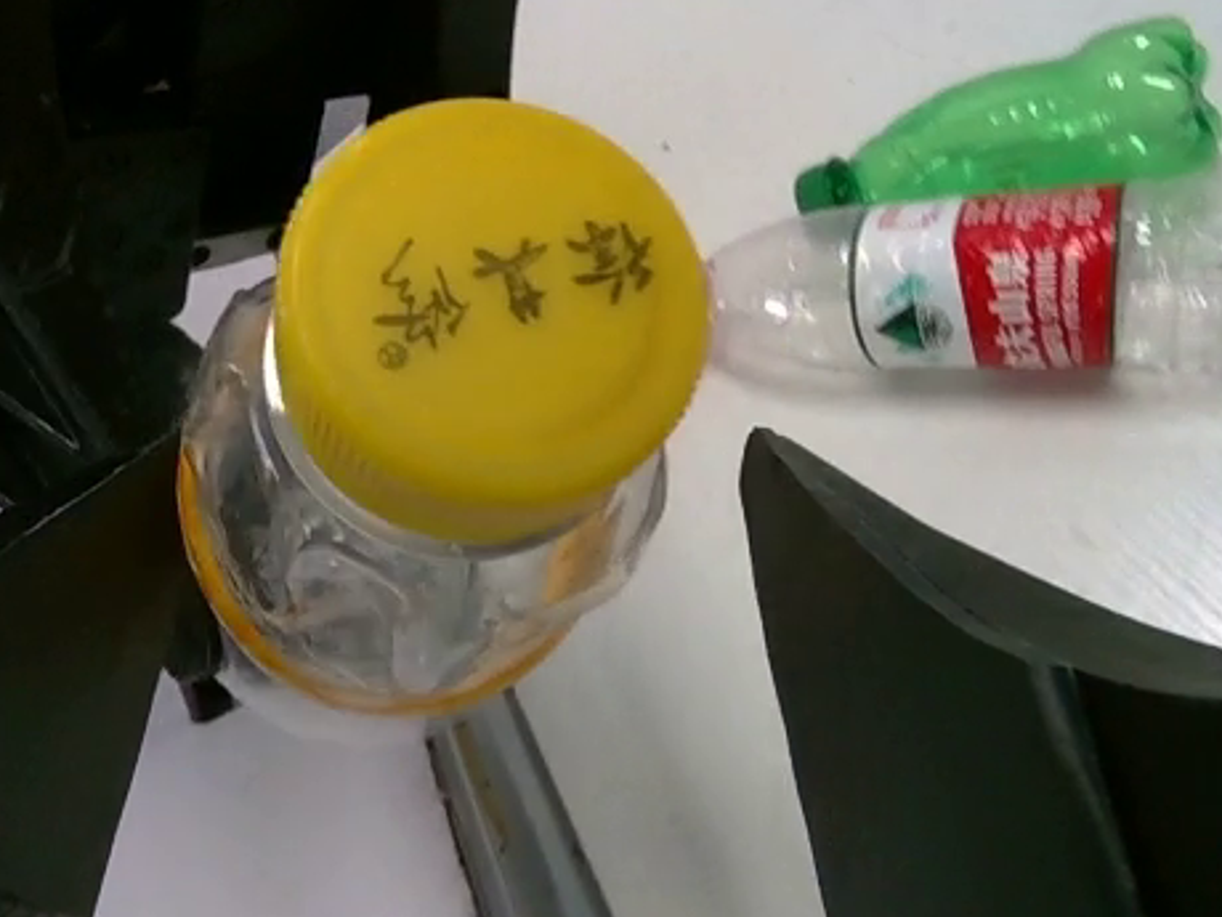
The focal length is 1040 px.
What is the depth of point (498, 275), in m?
0.090
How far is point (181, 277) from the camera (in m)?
0.213
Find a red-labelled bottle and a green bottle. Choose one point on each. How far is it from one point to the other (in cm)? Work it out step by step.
Red-labelled bottle: pixel (994, 288), depth ≈ 35.3 cm
Green bottle: pixel (1021, 110), depth ≈ 39.2 cm
Difference across the image ≈ 7.5 cm
Depth difference = 39.2 − 35.3 = 3.9 cm
Distance = √(difference across the image² + depth difference²) = √(7.5² + 3.9²) = 8.5 cm
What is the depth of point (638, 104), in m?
0.608
